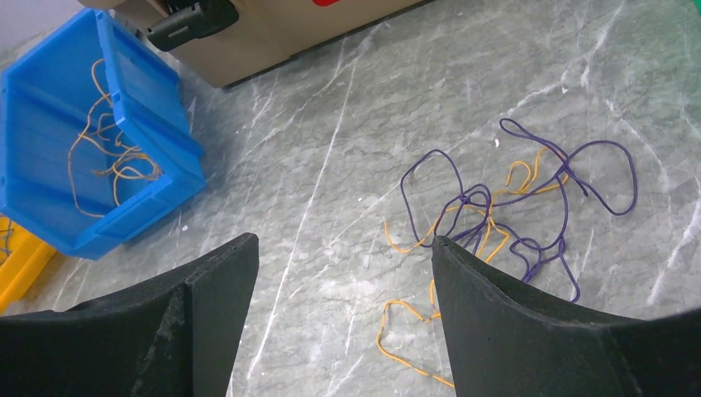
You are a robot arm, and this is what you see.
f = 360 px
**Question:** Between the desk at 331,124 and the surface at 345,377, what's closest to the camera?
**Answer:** surface at 345,377

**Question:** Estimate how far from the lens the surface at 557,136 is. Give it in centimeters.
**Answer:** 29.4

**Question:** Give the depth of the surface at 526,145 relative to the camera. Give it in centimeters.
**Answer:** 29.9

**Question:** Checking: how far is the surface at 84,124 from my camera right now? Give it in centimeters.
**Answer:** 47.4

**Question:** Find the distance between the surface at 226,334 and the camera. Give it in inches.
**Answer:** 4.5

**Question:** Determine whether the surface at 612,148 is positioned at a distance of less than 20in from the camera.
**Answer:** yes

